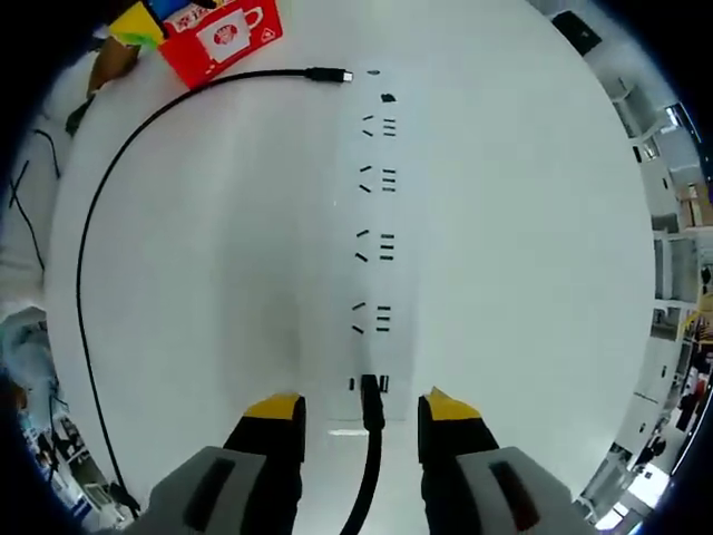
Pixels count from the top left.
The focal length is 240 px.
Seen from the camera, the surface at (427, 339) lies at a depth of 13.6 cm.
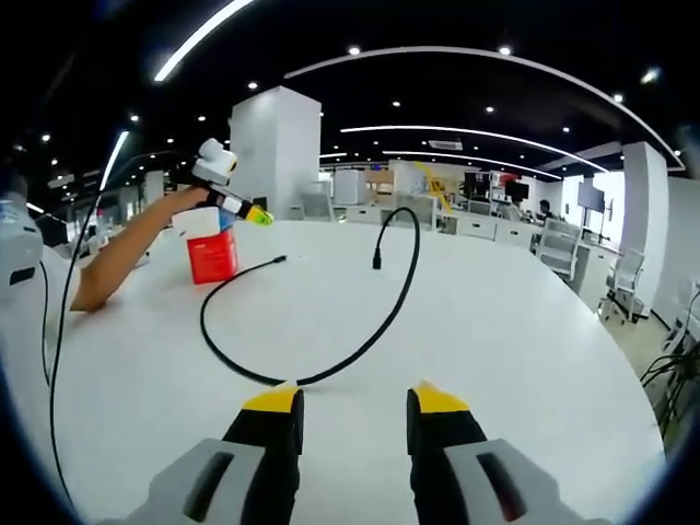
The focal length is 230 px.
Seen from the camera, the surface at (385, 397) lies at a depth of 17.3 cm.
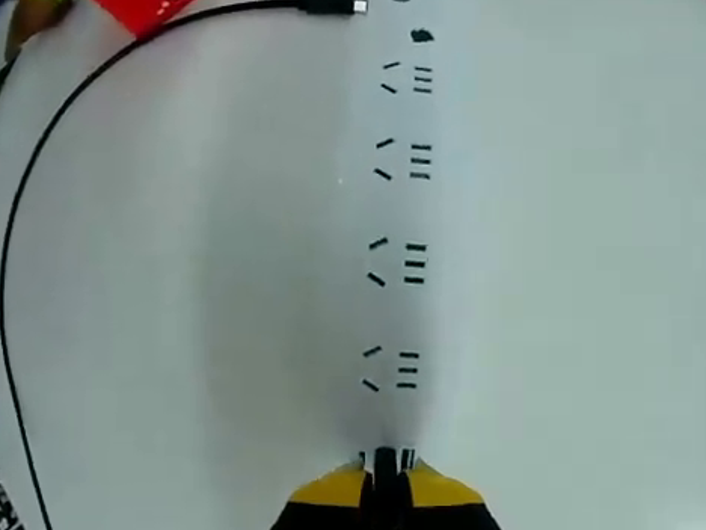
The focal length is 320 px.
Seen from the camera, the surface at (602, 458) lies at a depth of 10.8 cm.
